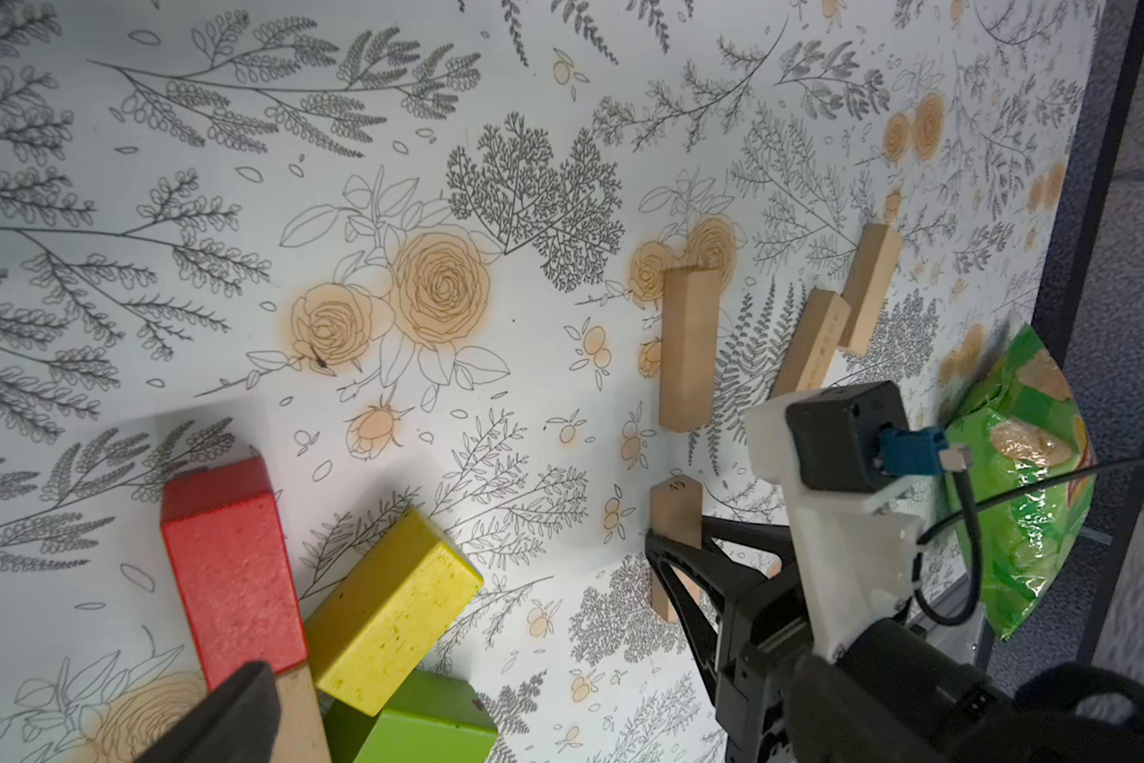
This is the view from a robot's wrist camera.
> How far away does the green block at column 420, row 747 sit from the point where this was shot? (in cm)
20.2 cm
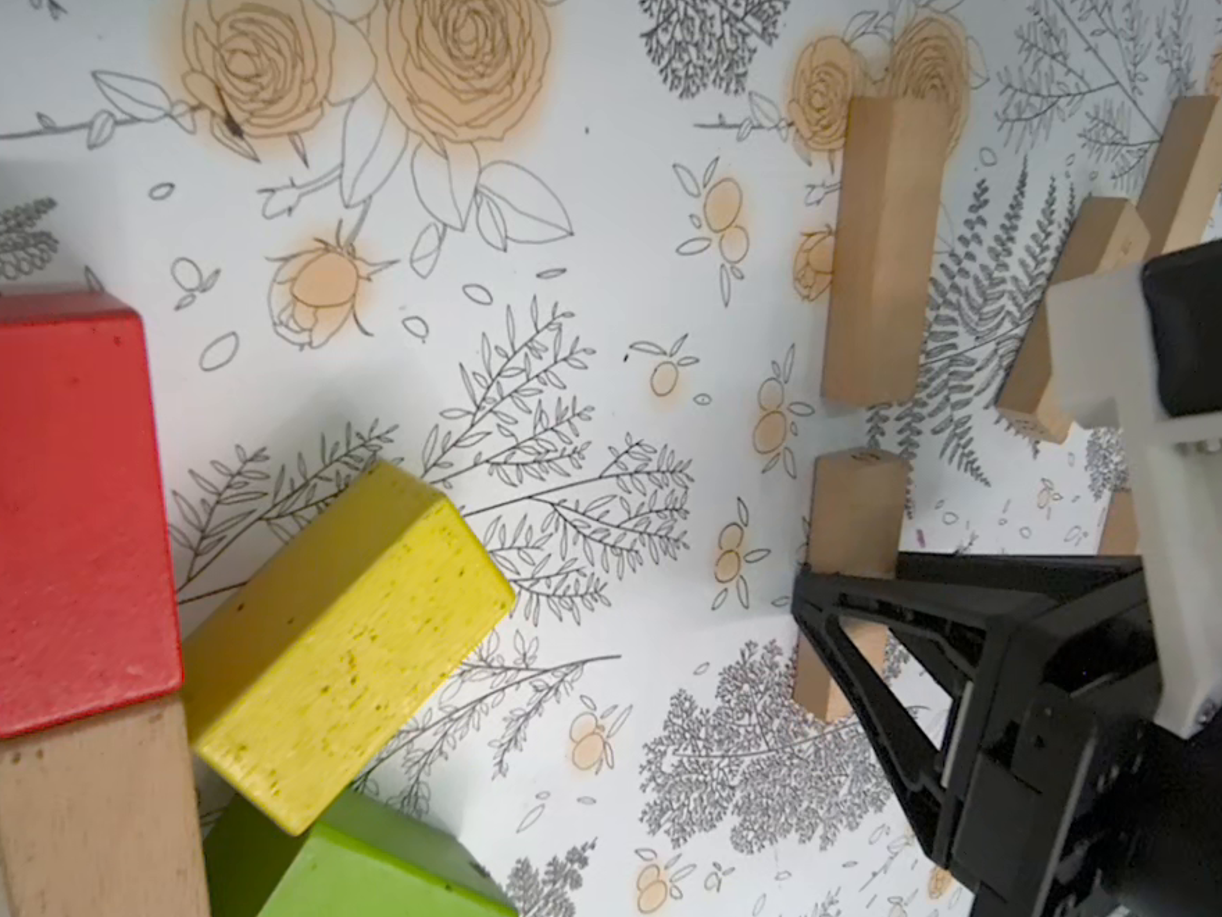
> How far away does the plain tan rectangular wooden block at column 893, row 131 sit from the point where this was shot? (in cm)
23.8 cm
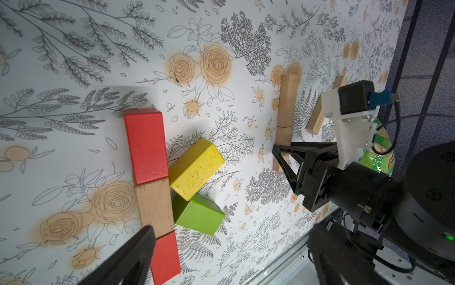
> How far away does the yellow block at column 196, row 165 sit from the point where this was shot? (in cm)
16.7 cm
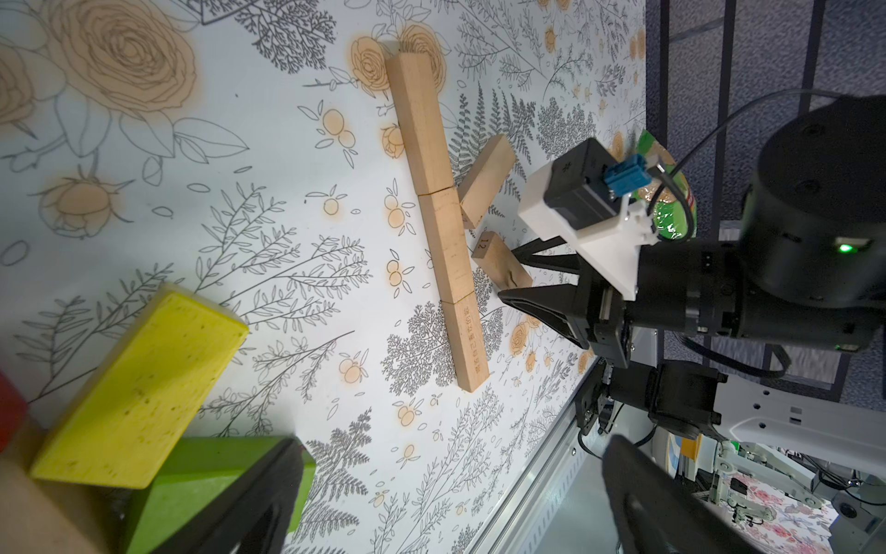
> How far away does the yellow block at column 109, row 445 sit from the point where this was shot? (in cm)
9.9 cm
